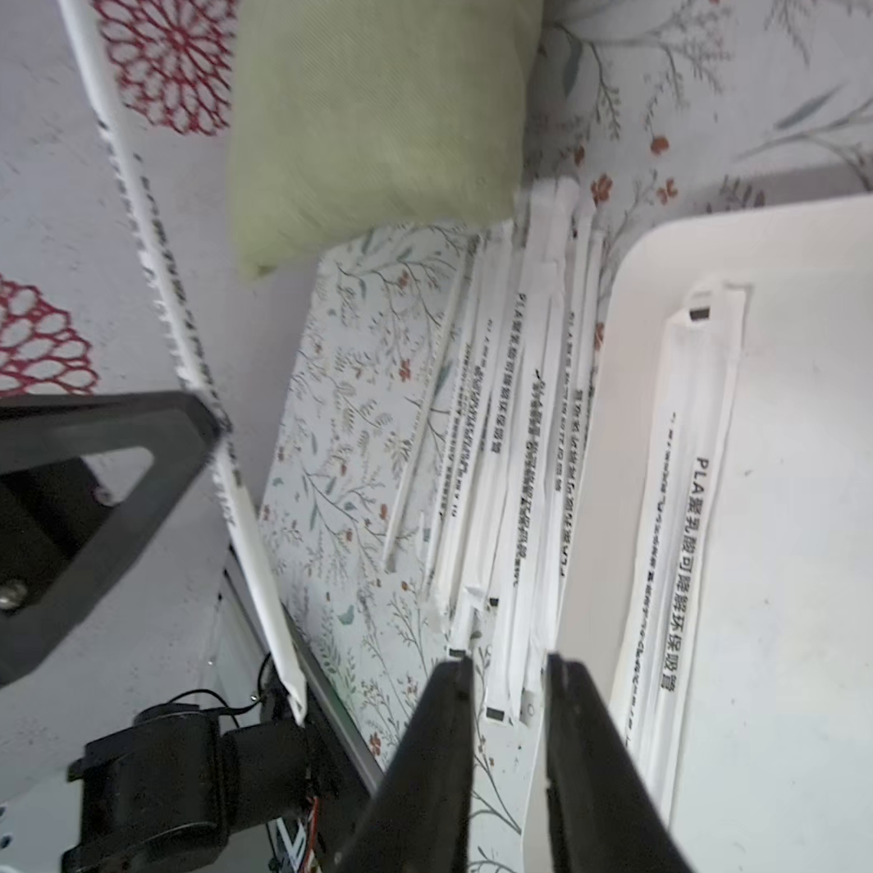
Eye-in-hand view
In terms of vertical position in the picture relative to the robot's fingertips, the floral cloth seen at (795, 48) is further up.
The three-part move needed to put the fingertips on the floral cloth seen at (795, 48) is 12.4 cm right, 10.2 cm up and 21.4 cm forward.
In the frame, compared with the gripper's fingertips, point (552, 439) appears higher.
